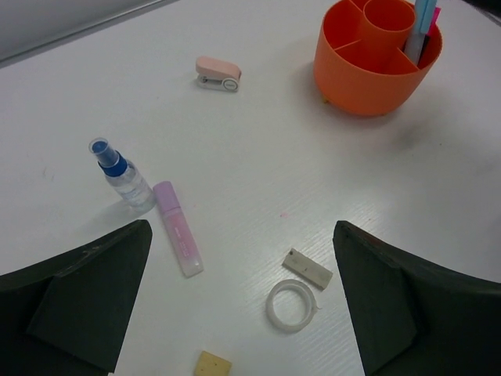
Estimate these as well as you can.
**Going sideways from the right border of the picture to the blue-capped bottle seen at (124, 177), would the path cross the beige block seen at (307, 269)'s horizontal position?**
Yes.

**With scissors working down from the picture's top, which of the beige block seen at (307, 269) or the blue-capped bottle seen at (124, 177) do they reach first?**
The blue-capped bottle.

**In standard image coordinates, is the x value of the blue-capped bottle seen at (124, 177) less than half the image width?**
Yes.

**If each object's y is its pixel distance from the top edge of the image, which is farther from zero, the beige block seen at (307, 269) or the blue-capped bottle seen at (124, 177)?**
The beige block.

